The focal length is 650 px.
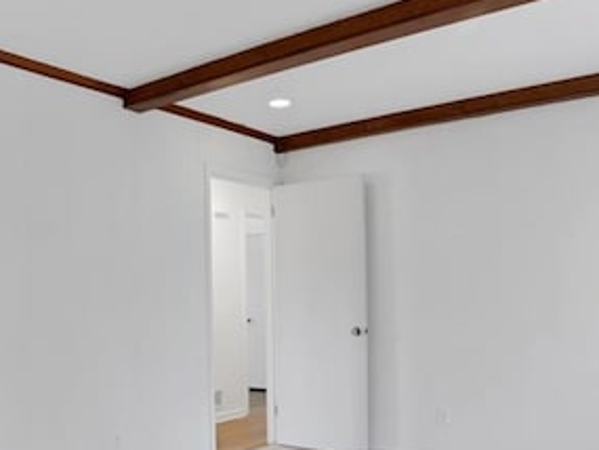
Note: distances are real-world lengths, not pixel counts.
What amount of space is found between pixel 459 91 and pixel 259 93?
1.29m

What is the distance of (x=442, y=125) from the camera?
484 centimetres

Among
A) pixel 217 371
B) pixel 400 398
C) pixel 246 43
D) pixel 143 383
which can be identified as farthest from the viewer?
pixel 217 371

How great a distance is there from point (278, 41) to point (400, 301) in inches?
89.5

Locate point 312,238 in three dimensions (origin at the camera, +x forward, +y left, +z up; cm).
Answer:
(518, -9, -12)

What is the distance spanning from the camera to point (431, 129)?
4.89 metres

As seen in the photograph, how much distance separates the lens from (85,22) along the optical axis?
3118 mm

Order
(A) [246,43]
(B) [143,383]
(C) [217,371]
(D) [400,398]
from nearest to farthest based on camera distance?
(A) [246,43]
(B) [143,383]
(D) [400,398]
(C) [217,371]

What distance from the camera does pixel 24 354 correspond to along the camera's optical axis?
11.1 feet

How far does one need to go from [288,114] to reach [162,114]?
3.04ft

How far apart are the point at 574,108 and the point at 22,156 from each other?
3366mm

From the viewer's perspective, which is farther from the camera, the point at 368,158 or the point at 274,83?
the point at 368,158

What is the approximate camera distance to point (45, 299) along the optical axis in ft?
11.6

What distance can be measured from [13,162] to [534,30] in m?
2.76

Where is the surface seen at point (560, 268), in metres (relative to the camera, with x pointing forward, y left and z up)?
(4.34, -1.66, -0.29)

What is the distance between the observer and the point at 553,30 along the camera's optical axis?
3.47 metres

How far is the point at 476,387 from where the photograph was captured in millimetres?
4545

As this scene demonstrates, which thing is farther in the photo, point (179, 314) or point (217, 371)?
point (217, 371)

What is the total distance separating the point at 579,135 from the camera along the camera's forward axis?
436 cm

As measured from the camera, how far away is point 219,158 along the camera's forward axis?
492 cm

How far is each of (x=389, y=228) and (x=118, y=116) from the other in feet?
6.99

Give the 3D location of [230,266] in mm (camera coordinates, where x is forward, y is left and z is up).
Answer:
(6879, 744, -447)
